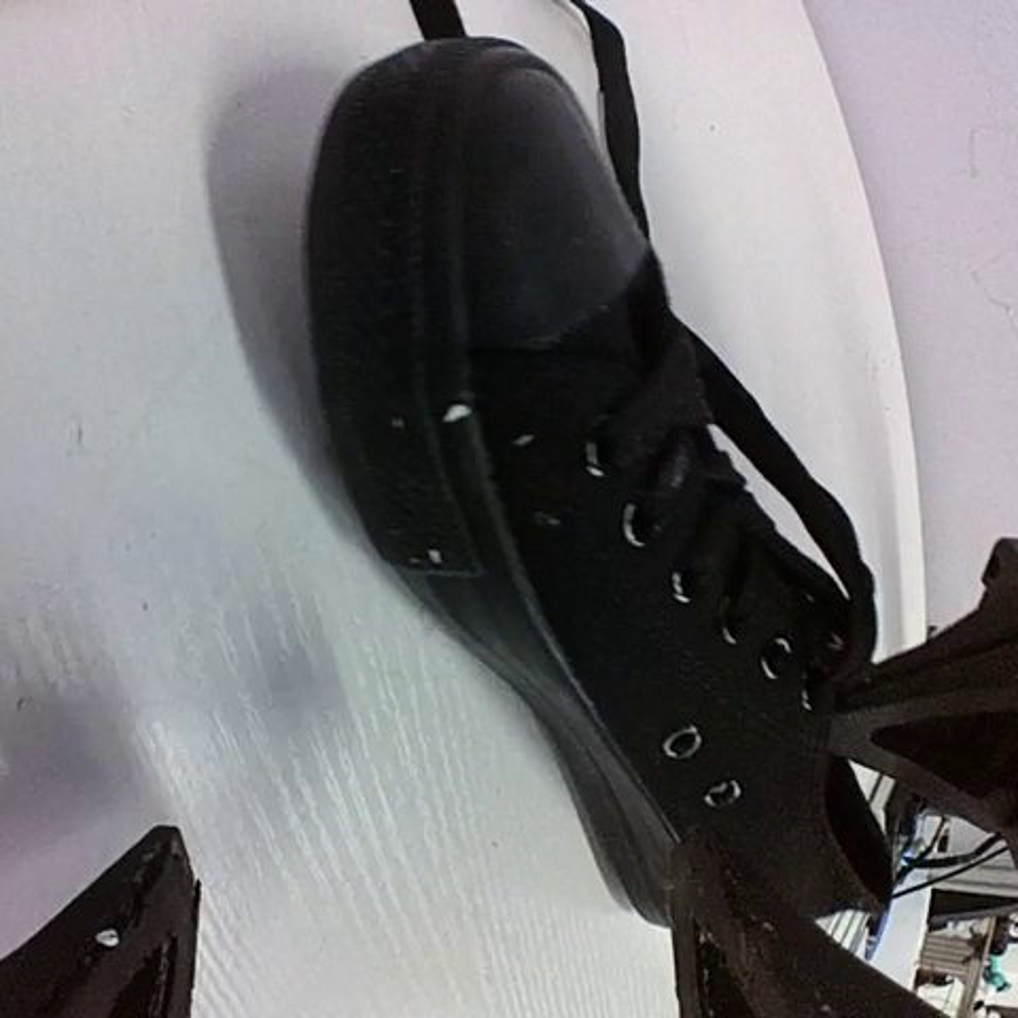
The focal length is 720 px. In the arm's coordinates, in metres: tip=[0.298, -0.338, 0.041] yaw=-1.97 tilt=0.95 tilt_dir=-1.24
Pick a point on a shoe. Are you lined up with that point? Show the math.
Shoe: pixel (522, 401)
Spot straight below the gripper: (289, 804)
Offset right in the image ≈ 0.019 m
Offset up in the image ≈ 0.069 m
Image right, in the arm's axes = (cos(yaw), sin(yaw)) = (cos(-1.97), sin(-1.97)) = (-0.389, -0.921)
Image up, in the arm's axes = (-sin(yaw), cos(yaw)) = (0.921, -0.389)
Move = offset right × image right + offset up × image up = 0.019 × (-0.389, -0.921) + 0.069 × (0.921, -0.389) = (0.056, -0.044) m
Target = tip + move = (0.298, -0.338) + (0.056, -0.044) = (0.354, -0.382) m
Distance to move = √(0.056² + (-0.044)²) = 0.071 m
Lined up (within 0.02 m)? 0.071 ≥ 0.02, so no
